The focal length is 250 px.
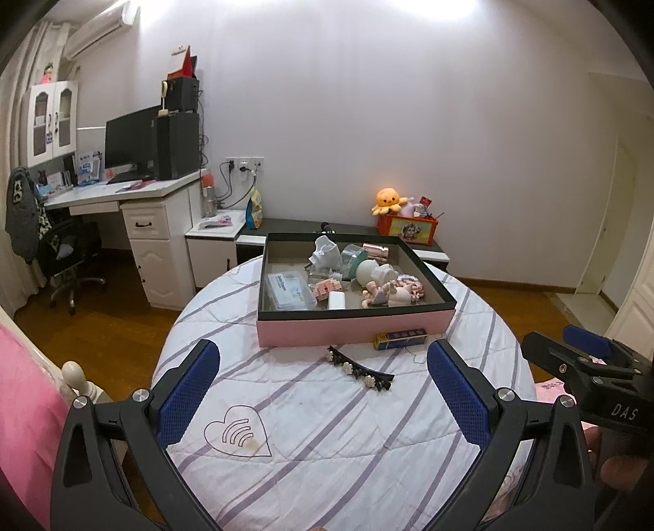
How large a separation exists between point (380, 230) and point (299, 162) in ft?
2.060

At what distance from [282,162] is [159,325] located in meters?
1.175

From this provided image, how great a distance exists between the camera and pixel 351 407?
0.781 ft

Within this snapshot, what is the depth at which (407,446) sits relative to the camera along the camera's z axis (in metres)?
0.196

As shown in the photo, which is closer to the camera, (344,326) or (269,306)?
(344,326)

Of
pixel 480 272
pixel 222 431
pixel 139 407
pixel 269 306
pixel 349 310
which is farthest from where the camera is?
pixel 480 272

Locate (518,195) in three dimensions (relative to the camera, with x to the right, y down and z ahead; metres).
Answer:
(1.497, -0.553, 1.407)

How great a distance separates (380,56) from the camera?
41.32 inches

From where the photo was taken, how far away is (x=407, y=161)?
1367 millimetres

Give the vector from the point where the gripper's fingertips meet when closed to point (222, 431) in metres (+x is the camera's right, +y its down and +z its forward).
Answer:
(-0.095, 0.125, 0.064)

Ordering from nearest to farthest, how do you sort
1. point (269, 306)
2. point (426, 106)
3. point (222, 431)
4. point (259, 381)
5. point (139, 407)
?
point (139, 407)
point (222, 431)
point (259, 381)
point (269, 306)
point (426, 106)

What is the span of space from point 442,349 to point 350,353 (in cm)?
22.8

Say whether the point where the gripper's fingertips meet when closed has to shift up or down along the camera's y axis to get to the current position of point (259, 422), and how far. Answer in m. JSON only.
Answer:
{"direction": "down", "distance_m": 0.118}

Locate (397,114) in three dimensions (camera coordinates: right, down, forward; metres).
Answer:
(0.450, -0.902, 1.228)

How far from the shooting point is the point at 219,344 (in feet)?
0.969

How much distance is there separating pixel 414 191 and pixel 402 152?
0.265 metres

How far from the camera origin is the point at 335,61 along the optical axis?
3.533 feet

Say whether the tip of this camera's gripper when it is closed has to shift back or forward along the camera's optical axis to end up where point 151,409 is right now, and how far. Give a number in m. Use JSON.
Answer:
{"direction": "back", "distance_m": 0.075}

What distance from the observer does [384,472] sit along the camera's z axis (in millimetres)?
171

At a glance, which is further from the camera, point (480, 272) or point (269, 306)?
point (480, 272)

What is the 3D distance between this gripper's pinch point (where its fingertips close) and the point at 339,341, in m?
0.199

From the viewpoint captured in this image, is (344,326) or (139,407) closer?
(139,407)

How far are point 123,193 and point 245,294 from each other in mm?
1069

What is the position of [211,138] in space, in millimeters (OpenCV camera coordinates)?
(-666, -794, 1291)

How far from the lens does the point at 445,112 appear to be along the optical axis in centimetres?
119.1

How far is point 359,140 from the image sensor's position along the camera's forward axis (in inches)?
51.83

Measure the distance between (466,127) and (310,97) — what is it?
39.09 inches
